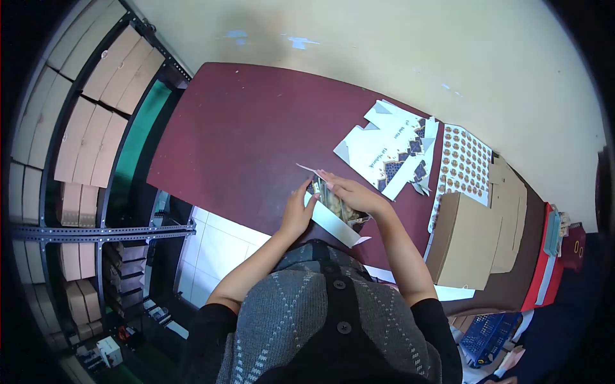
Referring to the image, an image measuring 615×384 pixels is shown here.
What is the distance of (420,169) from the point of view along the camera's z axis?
0.640m

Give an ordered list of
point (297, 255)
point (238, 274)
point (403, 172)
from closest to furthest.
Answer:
point (238, 274), point (297, 255), point (403, 172)

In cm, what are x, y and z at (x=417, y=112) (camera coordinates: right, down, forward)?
(43.4, -33.9, 66.5)

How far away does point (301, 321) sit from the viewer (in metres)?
0.213

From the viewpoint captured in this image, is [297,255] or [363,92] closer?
[297,255]

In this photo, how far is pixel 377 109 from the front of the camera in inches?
26.34

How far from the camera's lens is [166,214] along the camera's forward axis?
1.276 meters

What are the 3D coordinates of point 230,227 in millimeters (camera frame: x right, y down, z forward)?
(-599, 240, 1371)

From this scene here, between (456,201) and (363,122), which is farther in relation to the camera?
(363,122)

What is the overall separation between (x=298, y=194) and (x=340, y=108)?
41.1cm

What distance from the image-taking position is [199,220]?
1.413m

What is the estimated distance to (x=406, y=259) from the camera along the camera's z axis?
1.143 ft

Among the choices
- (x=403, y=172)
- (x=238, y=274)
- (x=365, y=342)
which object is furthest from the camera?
(x=403, y=172)

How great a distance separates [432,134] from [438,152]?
7.6 cm

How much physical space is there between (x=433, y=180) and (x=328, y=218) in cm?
46.2

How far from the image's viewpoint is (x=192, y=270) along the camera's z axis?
4.420 ft

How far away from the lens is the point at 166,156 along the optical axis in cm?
66.5

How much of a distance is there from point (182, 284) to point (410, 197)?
189.4 centimetres

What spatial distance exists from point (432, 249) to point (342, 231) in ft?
1.178

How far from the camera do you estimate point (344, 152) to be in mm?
656

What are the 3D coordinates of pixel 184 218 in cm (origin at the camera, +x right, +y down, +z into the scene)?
(-94.7, 18.0, 124.6)

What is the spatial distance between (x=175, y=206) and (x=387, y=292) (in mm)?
1534

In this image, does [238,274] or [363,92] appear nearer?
[238,274]
